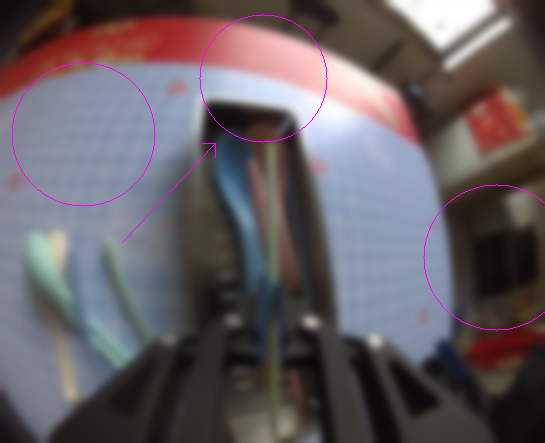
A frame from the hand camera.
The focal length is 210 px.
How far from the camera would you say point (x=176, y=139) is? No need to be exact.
Around 0.17 metres.
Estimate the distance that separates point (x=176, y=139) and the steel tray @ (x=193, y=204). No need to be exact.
Around 0.09 metres.
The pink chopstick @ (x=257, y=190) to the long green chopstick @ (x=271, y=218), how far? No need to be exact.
Around 0.05 metres.
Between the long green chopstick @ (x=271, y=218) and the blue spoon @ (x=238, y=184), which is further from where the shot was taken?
The blue spoon.
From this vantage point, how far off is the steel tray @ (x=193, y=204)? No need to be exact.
Around 0.12 metres.
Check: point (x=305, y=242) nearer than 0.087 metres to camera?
Nope.
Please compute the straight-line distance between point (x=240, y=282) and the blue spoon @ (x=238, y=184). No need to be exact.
Around 0.08 metres.
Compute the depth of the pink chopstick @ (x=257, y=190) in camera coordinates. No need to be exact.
Around 0.16 metres.
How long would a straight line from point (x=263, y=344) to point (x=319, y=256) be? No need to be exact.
Around 0.09 metres.
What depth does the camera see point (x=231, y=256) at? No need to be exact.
Around 0.16 metres.
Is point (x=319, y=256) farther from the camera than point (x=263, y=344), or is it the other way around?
Point (x=319, y=256).
